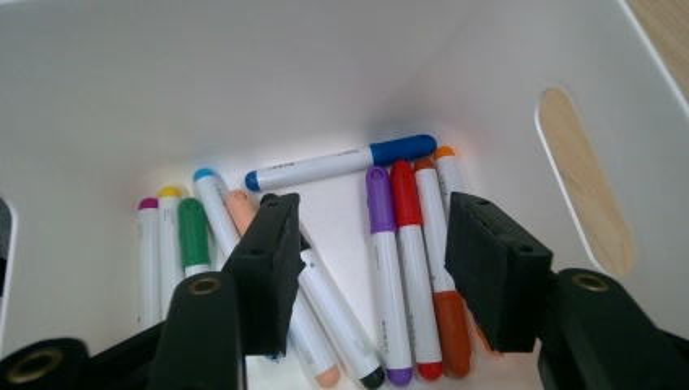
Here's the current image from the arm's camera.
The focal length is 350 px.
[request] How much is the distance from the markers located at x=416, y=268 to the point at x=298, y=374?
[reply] 97 mm
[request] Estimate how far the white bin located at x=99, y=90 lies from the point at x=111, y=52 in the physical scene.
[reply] 25 mm
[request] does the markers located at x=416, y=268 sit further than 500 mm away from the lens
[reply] Nope
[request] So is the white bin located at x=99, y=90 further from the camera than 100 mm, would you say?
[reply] Yep
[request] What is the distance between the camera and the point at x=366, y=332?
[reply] 220 mm
